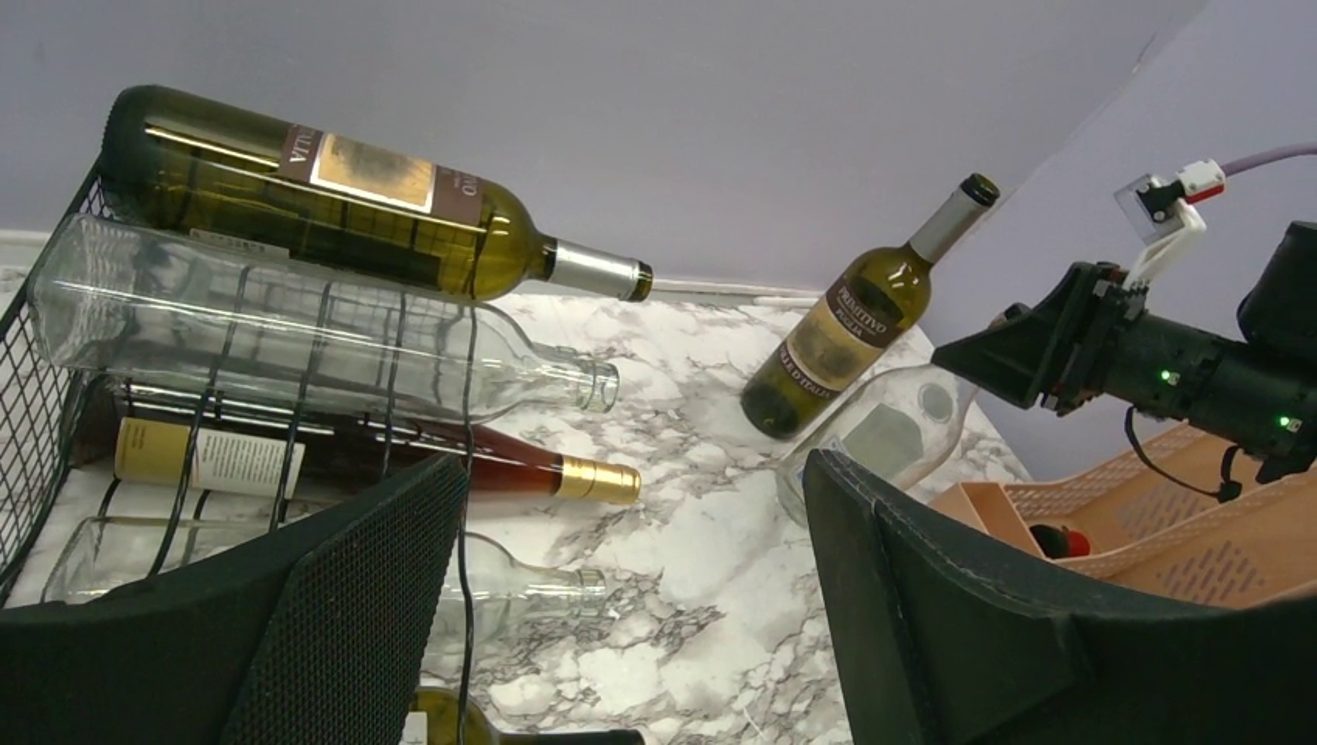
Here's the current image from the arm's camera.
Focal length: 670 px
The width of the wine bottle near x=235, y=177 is 6.8 cm.
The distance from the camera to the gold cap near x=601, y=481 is 47.0 cm.
